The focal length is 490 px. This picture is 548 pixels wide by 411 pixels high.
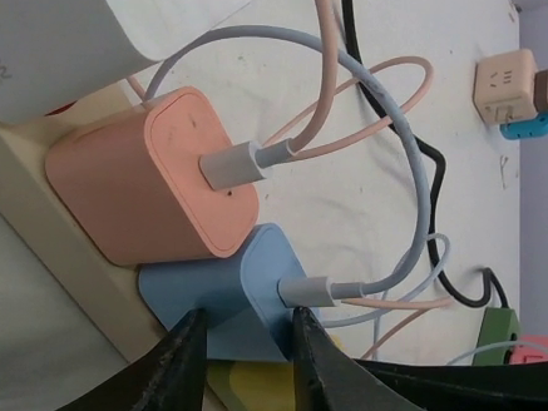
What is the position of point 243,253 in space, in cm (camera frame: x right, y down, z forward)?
(-0.8, 1.3, 13.2)

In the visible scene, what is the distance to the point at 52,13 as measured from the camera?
0.098 metres

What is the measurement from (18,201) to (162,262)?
0.045 metres

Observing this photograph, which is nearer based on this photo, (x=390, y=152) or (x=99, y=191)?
(x=99, y=191)

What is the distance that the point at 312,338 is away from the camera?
0.374 feet

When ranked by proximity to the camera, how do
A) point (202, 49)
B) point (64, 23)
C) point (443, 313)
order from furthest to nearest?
point (443, 313) → point (202, 49) → point (64, 23)

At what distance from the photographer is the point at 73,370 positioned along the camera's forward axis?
168 millimetres

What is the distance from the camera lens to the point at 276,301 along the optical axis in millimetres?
140

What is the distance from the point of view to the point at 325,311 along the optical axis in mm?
291

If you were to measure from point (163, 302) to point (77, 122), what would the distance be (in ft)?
0.196

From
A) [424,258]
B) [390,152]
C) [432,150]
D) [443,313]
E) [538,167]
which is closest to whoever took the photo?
[432,150]

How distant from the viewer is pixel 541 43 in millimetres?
774

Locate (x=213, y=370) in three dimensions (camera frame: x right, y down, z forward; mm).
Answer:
(-21, 56, 163)

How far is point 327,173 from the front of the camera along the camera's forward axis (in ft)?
0.997

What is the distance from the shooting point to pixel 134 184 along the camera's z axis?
0.122m

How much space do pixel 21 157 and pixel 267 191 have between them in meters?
0.141

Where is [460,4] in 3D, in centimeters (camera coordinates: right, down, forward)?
(19.9, -21.4, 53.0)

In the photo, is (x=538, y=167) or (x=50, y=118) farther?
(x=538, y=167)

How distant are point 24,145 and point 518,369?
0.163m

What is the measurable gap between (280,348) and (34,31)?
0.328ft

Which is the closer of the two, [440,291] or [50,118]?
[50,118]

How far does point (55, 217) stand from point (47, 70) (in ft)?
0.158

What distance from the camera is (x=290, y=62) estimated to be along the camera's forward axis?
0.923 feet
